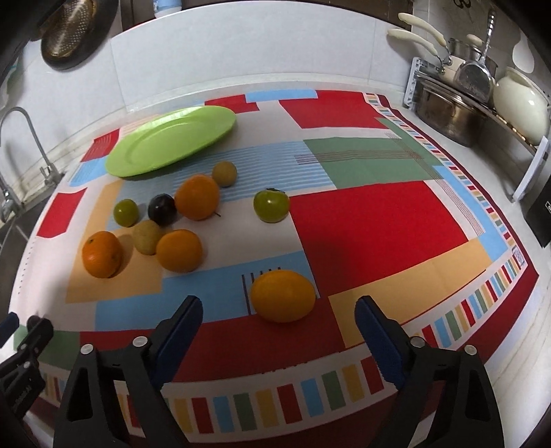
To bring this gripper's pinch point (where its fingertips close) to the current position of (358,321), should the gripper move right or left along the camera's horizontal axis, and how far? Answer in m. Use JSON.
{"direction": "right", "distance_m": 0.041}

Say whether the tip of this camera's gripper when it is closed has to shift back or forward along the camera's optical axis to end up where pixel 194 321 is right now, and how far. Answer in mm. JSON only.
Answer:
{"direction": "back", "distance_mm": 36}

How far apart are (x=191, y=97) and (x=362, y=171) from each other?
1.225ft

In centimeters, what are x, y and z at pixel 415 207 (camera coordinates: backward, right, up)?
(-19.0, 14.6, 3.1)

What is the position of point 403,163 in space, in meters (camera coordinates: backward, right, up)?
(-0.242, 0.171, 0.101)

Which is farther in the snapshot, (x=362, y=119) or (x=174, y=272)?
(x=362, y=119)

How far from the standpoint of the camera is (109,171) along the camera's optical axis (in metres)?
0.211

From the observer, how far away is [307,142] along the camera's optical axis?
0.261 m

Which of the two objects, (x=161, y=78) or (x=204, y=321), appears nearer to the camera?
(x=204, y=321)

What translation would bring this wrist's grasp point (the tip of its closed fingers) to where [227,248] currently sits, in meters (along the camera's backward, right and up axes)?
(-0.032, -0.041, 0.028)

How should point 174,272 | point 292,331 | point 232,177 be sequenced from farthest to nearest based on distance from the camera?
point 232,177 > point 174,272 > point 292,331

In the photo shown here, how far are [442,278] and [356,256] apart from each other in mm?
84

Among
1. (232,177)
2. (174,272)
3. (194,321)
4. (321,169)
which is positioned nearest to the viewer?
(194,321)

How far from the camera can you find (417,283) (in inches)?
5.48

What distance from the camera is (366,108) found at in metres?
0.375

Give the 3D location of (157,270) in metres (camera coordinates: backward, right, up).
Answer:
(-0.148, -0.097, -0.026)

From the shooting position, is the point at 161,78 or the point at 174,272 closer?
the point at 174,272

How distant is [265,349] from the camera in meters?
0.116

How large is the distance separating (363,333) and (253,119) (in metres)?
0.342

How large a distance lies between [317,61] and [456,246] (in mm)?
454

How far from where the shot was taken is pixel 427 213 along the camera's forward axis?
18.6 centimetres

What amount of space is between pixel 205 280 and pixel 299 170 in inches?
5.88

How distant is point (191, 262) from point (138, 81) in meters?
0.444

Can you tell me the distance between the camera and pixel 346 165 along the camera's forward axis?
0.758 ft

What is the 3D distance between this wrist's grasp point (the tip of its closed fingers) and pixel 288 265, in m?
0.028

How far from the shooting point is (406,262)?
0.496ft

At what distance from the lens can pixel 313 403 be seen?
9.4 centimetres
